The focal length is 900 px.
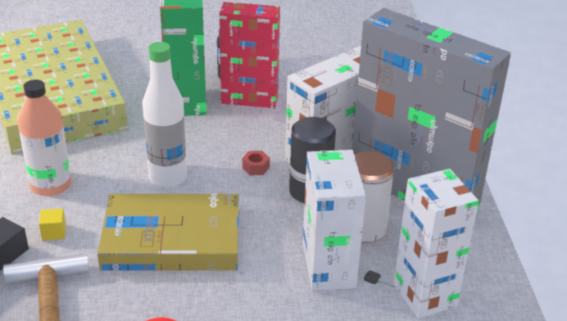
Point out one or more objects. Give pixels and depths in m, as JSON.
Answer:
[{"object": "box", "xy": [428, 99], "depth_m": 1.256}, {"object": "bottle", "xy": [43, 142], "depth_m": 1.307}]

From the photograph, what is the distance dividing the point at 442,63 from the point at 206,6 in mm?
788

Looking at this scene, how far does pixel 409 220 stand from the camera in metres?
1.143

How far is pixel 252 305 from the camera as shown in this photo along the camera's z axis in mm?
1193

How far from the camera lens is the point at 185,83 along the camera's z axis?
1510 mm

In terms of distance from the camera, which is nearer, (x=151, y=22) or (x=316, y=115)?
(x=316, y=115)

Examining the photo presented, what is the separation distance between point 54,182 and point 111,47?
453 millimetres

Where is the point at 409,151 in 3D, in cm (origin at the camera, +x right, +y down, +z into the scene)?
(18.6, -1.4, 132.3)

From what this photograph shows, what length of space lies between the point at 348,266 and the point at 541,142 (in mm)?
1747

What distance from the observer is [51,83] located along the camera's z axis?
1520mm

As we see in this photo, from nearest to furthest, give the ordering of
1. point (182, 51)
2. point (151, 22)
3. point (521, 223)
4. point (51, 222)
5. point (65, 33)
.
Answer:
point (51, 222) < point (182, 51) < point (65, 33) < point (151, 22) < point (521, 223)

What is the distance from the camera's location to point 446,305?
1.188 m

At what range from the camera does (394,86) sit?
1282 mm

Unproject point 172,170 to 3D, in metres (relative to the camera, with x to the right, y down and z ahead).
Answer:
(-0.170, 0.016, 1.374)

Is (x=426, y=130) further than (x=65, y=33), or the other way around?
(x=65, y=33)

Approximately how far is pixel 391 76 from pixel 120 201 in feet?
1.421

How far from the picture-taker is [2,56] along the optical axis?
158.7 centimetres

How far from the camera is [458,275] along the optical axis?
1.160 m
